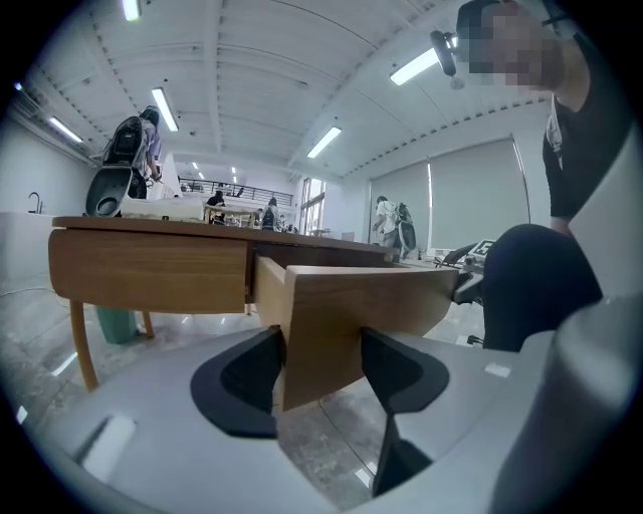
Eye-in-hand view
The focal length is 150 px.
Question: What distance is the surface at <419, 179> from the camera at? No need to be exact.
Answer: Somewhere near 111 in.

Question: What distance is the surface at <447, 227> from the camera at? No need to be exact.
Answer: Somewhere near 93 in.

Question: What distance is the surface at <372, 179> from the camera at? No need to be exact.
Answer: Somewhere near 158 in.

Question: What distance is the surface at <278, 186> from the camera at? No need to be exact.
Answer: Somewhere near 250 in.

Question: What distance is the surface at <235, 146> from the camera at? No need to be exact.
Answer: Somewhere near 125 in.

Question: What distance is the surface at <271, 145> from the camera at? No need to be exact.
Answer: Somewhere near 128 in.

